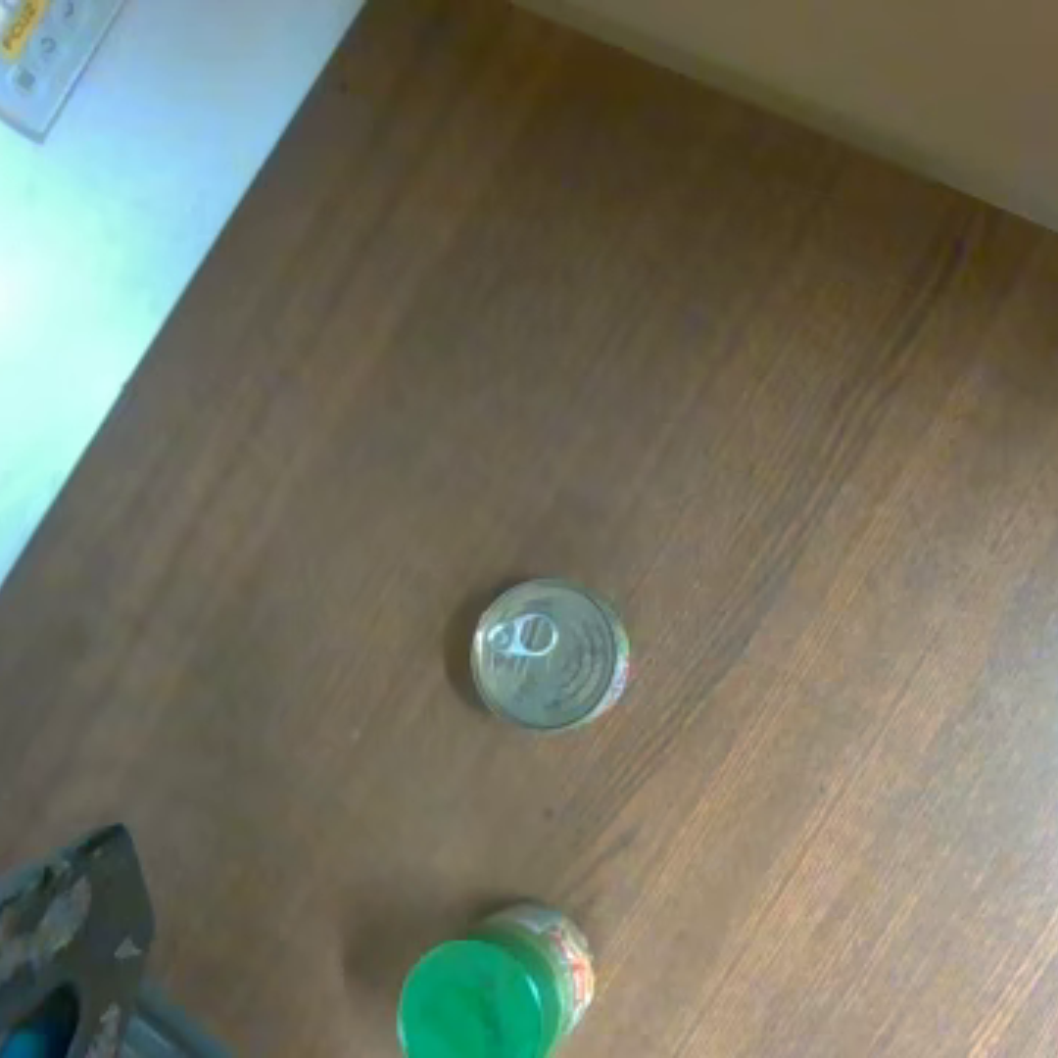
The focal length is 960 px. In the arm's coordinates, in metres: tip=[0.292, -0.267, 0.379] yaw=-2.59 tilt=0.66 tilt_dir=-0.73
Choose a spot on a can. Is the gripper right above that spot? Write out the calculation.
Can: at (548, 636)
Spot straight below the gripper: (818, 750)
Gap right in the picture ≈ -0.129 m
Gap up in the picture ≈ 0.055 m
Picture right, in the arm's axes = (cos(yaw), sin(yaw)) = (cos(-2.59), sin(-2.59)) = (-0.852, -0.524)
Picture up, in the arm's axes = (-sin(yaw), cos(yaw)) = (0.524, -0.852)
Move = gap right × picture right + gap up × picture up = -0.129 × (-0.852, -0.524) + 0.055 × (0.524, -0.852) = (0.139, 0.021) m
Goal = tip + move = (0.292, -0.267) + (0.139, 0.021) = (0.431, -0.246) m
Length of the move = √(0.139² + 0.021²) = 0.141 m
Lined up (within 0.02 m)? 0.141 ≥ 0.02, so no
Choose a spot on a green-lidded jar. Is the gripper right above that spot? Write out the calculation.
Green-lidded jar: at (501, 985)
Spot straight below the gripper: (818, 750)
Gap right in the picture ≈ -0.130 m
Gap up in the picture ≈ -0.096 m
Picture right, in the arm's axes = (cos(yaw), sin(yaw)) = (cos(-2.59), sin(-2.59)) = (-0.852, -0.524)
Picture up, in the arm's axes = (-sin(yaw), cos(yaw)) = (0.524, -0.852)
Move = gap right × picture right + gap up × picture up = -0.130 × (-0.852, -0.524) + (-0.096) × (0.524, -0.852) = (0.060, 0.150) m
Goal = tip + move = (0.292, -0.267) + (0.060, 0.150) = (0.352, -0.117) m
Length of the move = √(0.060² + 0.150²) = 0.162 m
Lined up (within 0.02 m)? 0.162 ≥ 0.02, so no
